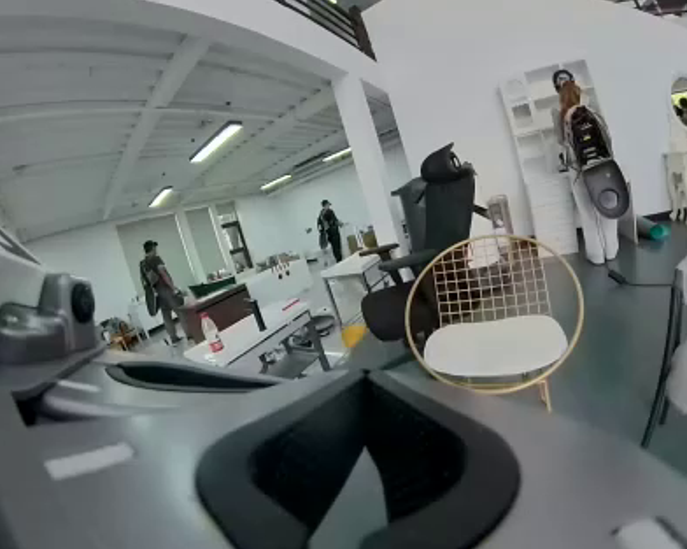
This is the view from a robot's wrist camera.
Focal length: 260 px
Depth estimate for the point at (495, 348), please. Use a full sentence.
The distance between the lens and the point at (495, 348) is 0.66 metres.
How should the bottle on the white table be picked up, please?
Grip it gently around its middle and keep it upright so that it doesn't get crushed or spill.
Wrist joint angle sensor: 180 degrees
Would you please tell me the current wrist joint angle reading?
180 degrees
Of point (251, 199) and point (498, 127), which lies nearer to the camera? Use a full sentence.
Weighing point (251, 199) against point (498, 127) for camera distance, the nearer is point (498, 127).
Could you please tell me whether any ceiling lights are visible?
Yes, there are long lights on the ceiling.
camera to point (342, 176) distance pls
Use a full sentence.
Looking through the camera, point (342, 176) is about 4.69 metres away.
Say whether point (365, 274) sits closer to the lens than point (293, 242) does.
Yes.
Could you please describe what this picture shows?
A wide-angle view of a bright, white-walled room with desks, chairs and shelving, where a few people are standing, with dark gripper parts in the foreground.
